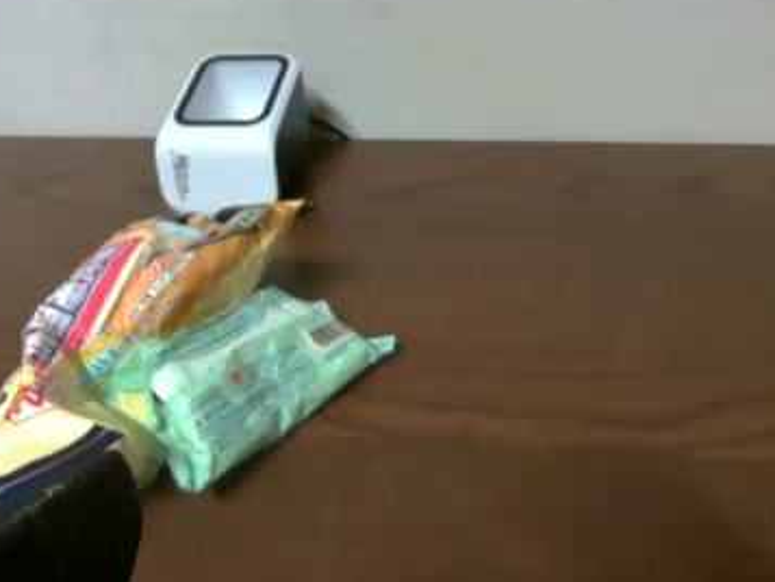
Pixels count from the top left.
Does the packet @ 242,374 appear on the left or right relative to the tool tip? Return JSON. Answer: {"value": "left"}
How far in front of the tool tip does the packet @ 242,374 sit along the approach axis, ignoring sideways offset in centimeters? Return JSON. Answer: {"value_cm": 18.9}
